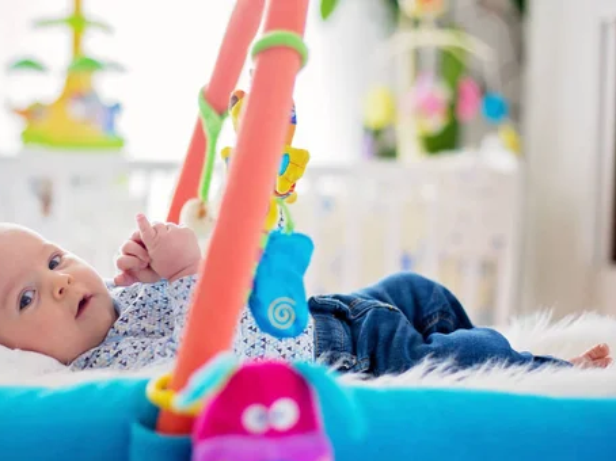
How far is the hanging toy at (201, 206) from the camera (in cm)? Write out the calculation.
Endpoints: (229, 93), (208, 238)
True size ≈ 19.0 cm
Apparent size = √((229 − 208)² + (238 − 93)²) = 147 px
Focal length ≈ 830 px
Distance from the camera = focal length × true size ÷ apparent size = 830 × 19.0 ÷ 147 = 107.3 cm
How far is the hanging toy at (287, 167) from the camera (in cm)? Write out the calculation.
Endpoints: (292, 106), (271, 231)
True size ≈ 13.1 cm
Apparent size = √((292 − 271)² + (231 − 106)²) = 127 px
Distance from the camera = focal length × true size ÷ apparent size = 830 × 13.1 ÷ 127 = 85.6 cm
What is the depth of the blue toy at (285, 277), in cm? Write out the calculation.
Endpoints: (283, 231), (275, 337)
True size ≈ 8.6 cm
Apparent size = √((283 − 275)² + (337 − 231)²) = 106 px
Distance from the camera = focal length × true size ÷ apparent size = 830 × 8.6 ÷ 106 = 67.3 cm
